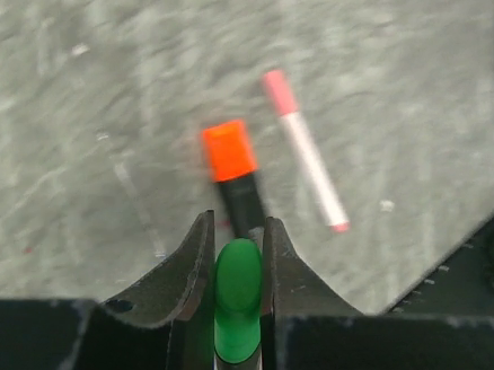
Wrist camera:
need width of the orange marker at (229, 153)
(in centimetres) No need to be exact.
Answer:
about 2 cm
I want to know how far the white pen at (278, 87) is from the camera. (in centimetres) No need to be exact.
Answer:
about 29 cm
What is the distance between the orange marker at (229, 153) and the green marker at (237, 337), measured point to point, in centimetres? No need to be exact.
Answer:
about 15 cm
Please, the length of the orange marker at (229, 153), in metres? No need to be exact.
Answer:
about 0.07 m
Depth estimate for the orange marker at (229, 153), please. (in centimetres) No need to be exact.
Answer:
about 26 cm
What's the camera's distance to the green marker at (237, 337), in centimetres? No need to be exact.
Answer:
about 12 cm
